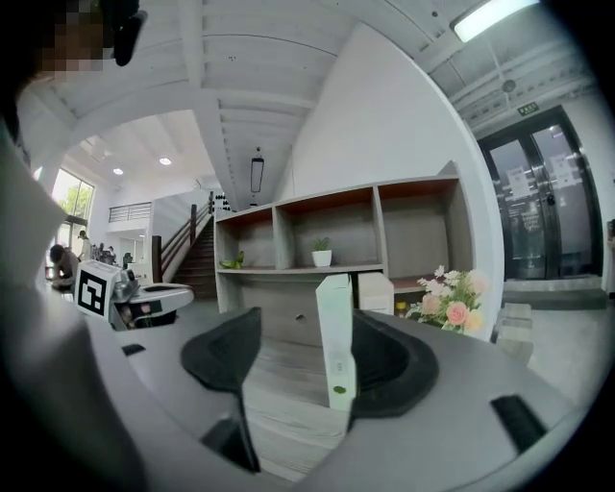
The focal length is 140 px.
**What is the depth value of the beige binder @ column 380, row 287 in cm? Number only.**
23.1

**What is the depth value of the green binder @ column 334, row 336 in cm? Number only.**
24.1

**What is the depth value of pixel column 266, row 211 in cm? Number only.**
50.6

**What is the depth value of pixel column 221, row 150 in cm? Number only.**
193.9

**What is the depth value of pixel column 312, row 357 in cm? Number only.**
44.7

**What is the depth value of pixel column 419, row 247 in cm? Number only.**
41.4

**Need depth of pixel column 382, row 207 from the camera. Give it in cm. Number only.**
46.1

**From where this photo was taken, how far away is pixel column 181, row 249 in cm? Number only.**
307.1

